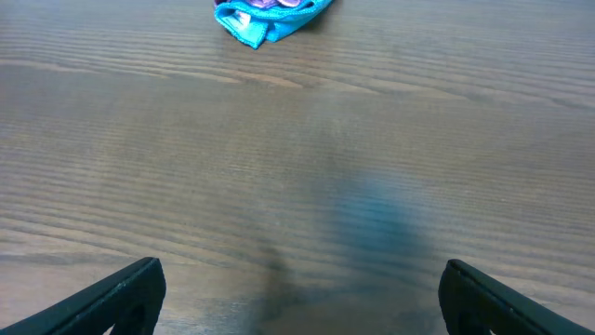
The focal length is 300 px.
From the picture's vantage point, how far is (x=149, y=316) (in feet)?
0.289

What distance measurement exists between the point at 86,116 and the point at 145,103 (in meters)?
0.053

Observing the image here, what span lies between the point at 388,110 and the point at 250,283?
0.191m

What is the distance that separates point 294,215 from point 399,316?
0.093m

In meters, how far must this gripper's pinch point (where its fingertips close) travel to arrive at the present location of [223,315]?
0.114

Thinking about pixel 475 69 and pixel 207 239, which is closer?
pixel 207 239

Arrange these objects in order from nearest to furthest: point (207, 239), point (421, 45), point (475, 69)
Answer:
point (207, 239) < point (475, 69) < point (421, 45)

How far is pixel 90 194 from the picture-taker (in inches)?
9.11

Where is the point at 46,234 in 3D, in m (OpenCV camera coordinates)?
(-0.181, 0.047, 0.213)

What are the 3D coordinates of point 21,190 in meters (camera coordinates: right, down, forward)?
(-0.218, 0.018, 0.234)

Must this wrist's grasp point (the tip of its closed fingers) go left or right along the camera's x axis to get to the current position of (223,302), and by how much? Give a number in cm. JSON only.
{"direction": "left", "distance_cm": 4.6}

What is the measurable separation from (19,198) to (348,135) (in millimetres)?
265

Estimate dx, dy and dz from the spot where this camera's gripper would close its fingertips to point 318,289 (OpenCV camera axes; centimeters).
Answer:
(1.3, 4.3, 9.6)

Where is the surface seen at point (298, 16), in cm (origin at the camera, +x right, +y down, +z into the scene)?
(-0.1, -15.9, 31.6)

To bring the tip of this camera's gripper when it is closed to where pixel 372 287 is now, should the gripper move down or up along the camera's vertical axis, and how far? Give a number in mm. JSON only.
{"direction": "down", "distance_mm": 42}

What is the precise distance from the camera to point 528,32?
1.147ft

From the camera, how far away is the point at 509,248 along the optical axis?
0.204 meters

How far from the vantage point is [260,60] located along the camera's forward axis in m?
0.324

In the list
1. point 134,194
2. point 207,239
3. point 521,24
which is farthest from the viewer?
point 521,24

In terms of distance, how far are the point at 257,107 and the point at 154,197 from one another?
12.0 centimetres

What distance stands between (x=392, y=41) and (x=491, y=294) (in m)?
0.326

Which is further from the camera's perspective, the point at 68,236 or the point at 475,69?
the point at 475,69

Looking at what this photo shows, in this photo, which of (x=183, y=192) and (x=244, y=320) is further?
(x=183, y=192)

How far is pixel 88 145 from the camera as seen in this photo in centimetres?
25.8

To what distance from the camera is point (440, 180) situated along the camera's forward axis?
23.5 cm

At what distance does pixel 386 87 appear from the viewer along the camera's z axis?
0.974ft

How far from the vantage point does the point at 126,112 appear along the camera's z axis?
281mm
